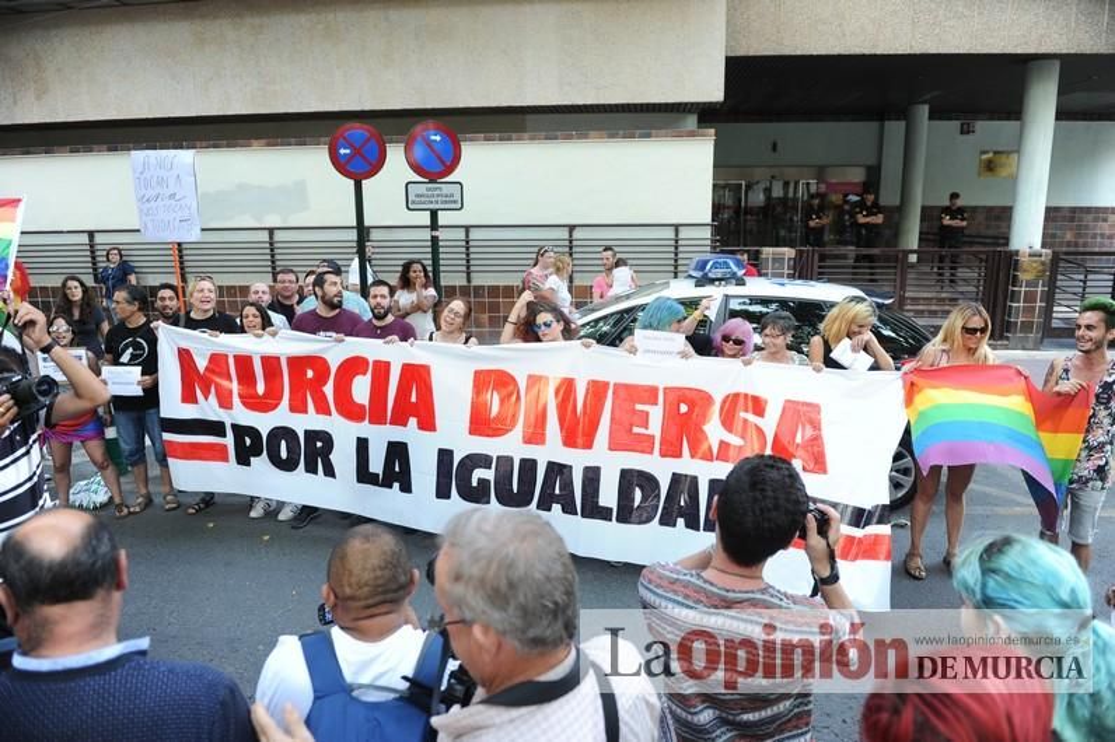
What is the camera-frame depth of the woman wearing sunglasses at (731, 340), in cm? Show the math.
Opposite edges: (734, 317), (734, 358)
True size across the line of sight ~ 27.0 cm
Size in pixels = 358 - 317 = 41 px
Focal length ~ 750 px
Depth = focal length * true size / size in pixels = 750 * 27.0 / 41 = 493.9 cm
